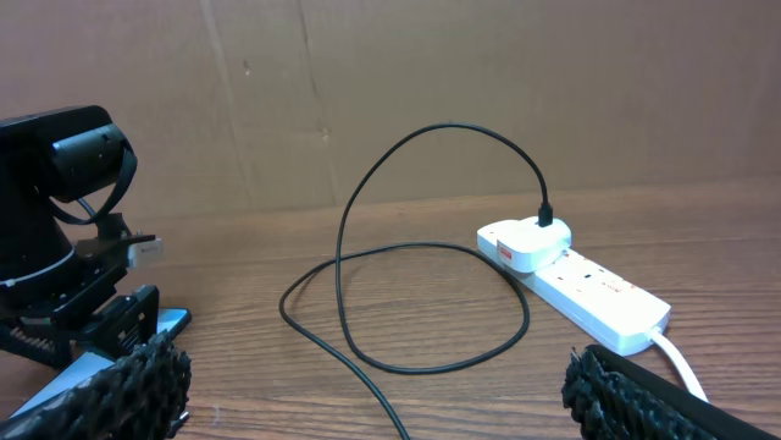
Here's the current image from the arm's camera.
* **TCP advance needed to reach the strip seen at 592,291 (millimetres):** 215
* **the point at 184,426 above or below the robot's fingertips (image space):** below
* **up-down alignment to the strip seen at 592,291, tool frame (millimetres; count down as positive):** 128
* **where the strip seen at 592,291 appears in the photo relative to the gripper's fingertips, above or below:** above
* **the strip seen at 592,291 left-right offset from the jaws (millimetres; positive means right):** 177
